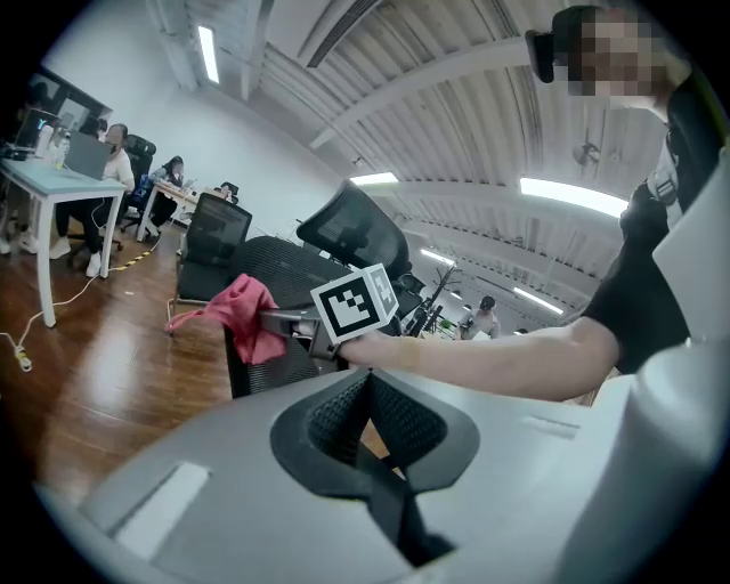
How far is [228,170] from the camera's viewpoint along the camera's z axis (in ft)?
7.427

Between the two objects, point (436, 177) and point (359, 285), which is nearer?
point (359, 285)

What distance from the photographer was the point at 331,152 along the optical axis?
10.255 feet

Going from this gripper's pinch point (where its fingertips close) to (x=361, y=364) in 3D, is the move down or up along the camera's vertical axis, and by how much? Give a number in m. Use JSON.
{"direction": "down", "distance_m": 0.036}

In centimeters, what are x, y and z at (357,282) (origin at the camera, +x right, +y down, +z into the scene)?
(-1.0, -0.6, 17.4)

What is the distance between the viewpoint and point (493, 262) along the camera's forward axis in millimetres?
3754

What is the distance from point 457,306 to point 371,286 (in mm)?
5214

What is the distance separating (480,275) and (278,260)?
5.173m

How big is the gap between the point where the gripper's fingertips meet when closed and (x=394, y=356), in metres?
0.081

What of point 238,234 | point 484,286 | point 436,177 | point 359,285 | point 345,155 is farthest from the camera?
point 484,286

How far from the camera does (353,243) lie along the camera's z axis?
0.435 m

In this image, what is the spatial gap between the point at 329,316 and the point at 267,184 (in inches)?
151.44

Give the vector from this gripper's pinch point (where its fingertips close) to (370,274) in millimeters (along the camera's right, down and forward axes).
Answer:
(-5, -68, 67)

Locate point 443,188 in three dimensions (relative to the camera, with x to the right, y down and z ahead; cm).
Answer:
(125.3, -164.7, 247.6)

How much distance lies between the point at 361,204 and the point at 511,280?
4.915 m

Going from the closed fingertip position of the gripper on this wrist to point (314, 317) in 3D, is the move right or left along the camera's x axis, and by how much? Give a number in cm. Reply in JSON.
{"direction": "left", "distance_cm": 7.0}

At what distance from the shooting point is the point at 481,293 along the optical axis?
4.263m

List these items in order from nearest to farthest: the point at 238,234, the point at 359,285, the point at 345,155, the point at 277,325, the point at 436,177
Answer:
1. the point at 359,285
2. the point at 277,325
3. the point at 238,234
4. the point at 436,177
5. the point at 345,155

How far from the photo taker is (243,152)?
227.7cm

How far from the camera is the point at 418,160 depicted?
2338 mm

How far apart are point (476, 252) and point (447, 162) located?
219.7 cm

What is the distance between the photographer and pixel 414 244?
16.339 feet

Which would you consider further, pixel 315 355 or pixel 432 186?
pixel 432 186

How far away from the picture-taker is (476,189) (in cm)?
205.8

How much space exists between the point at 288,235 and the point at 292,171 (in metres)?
1.351

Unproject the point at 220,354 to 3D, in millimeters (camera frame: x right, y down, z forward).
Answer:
(-1077, 486, 994)

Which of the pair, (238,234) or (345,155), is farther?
(345,155)
